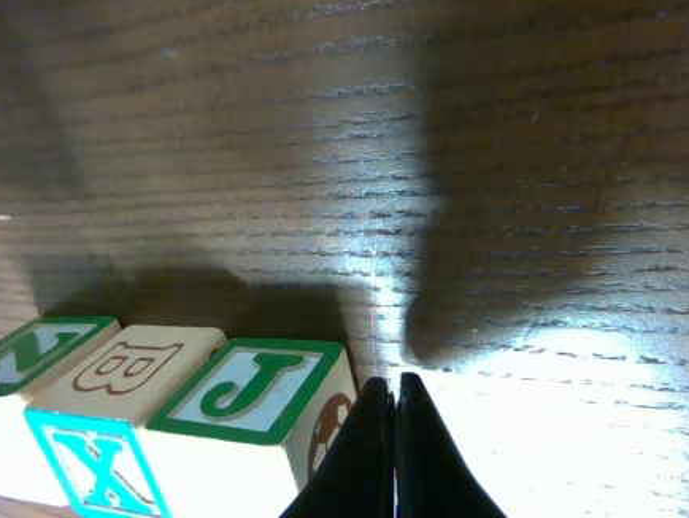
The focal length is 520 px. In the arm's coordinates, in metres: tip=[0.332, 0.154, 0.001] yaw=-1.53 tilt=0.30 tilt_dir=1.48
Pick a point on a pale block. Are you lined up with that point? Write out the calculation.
Pale block: at (88, 413)
Where the gripper would land: (402, 376)
Error right in the picture: about -0.051 m
Error up in the picture: about 0.001 m
Picture right, in the arm's axes = (cos(yaw), sin(yaw)) = (cos(-1.53), sin(-1.53)) = (0.041, -0.999)
Picture up, in the arm's axes = (-sin(yaw), cos(yaw)) = (0.999, 0.041)
Move = error right * picture right + error up * picture up = -0.051 * (0.041, -0.999) + 0.001 * (0.999, 0.041) = (-0.001, 0.051) m
Goal = tip + move = (0.332, 0.154) + (-0.001, 0.051) = (0.331, 0.205) m
Distance to move = sqrt((-0.001)^2 + 0.051^2) = 0.051 m
Lined up (within 0.02 m)? 0.051 >= 0.02, so no
